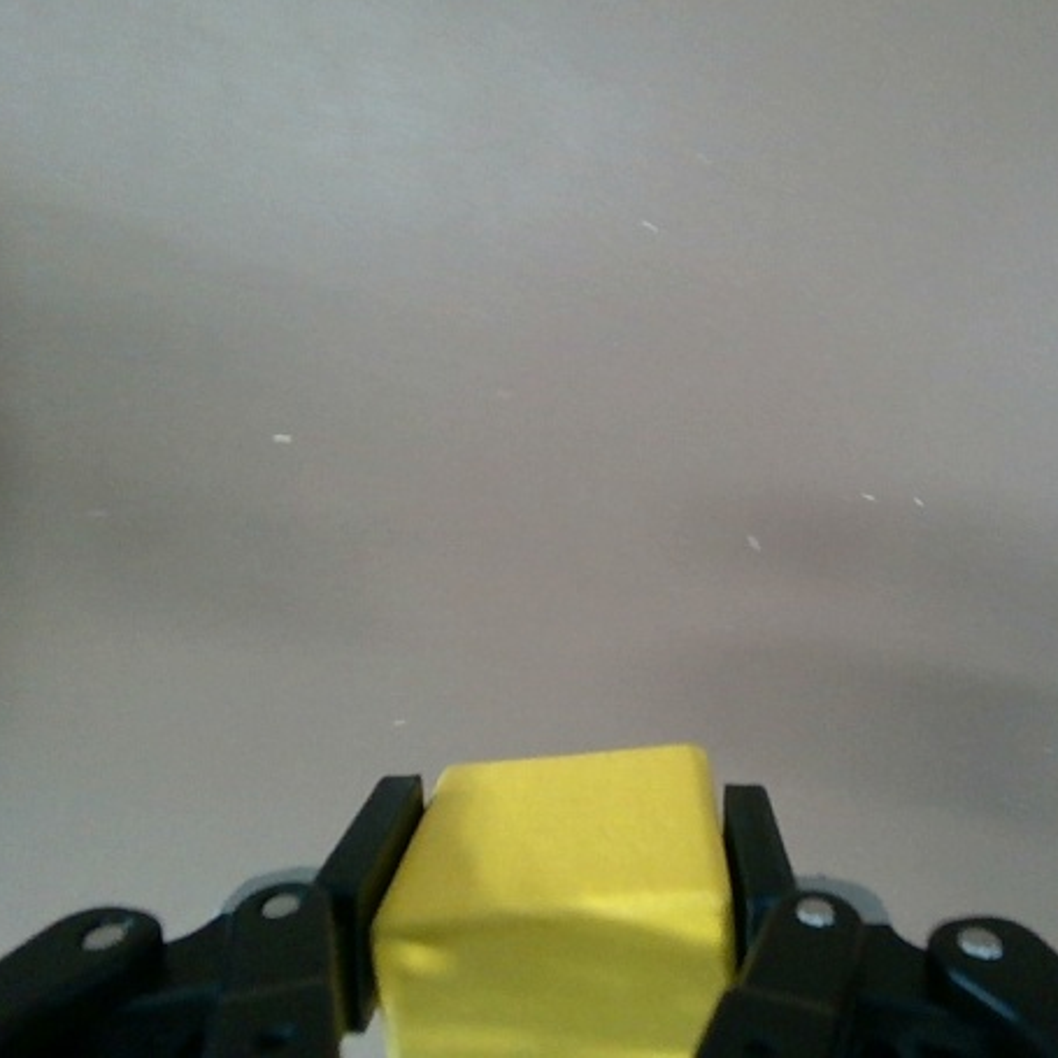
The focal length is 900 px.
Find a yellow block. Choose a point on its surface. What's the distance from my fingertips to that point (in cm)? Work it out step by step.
Where the fingertips would meet: at (579, 831), depth ≈ 16.4 cm
Yellow block: at (552, 919), depth ≈ 12.3 cm
Ahead = object depth - fingertip depth = 12.3 - 16.4 = -4.1 cm
Right of the fingertips ≈ -0.1 cm
Down from the fingertips ≈ -0.2 cm
Total distance = √(ahead² + right² + down²) = √((-4.1)² + (-0.1)² + (-0.2)²) = 4.1 cm
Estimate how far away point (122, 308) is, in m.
0.40
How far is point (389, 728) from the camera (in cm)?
43.7
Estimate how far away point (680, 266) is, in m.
0.37
